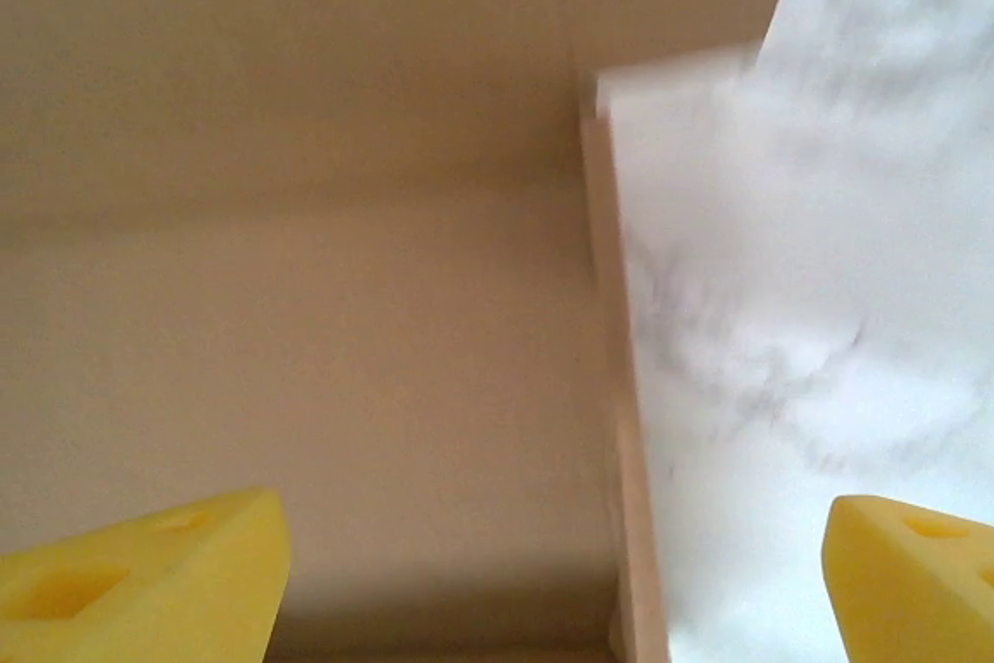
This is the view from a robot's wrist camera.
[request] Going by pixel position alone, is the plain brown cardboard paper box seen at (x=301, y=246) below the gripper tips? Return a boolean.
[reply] False
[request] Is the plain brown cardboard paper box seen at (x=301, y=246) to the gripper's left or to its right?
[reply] Left!
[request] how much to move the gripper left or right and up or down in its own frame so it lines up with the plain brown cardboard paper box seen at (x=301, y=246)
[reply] 9.4cm left; 2.5cm down
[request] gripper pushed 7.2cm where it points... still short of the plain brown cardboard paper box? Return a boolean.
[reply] true
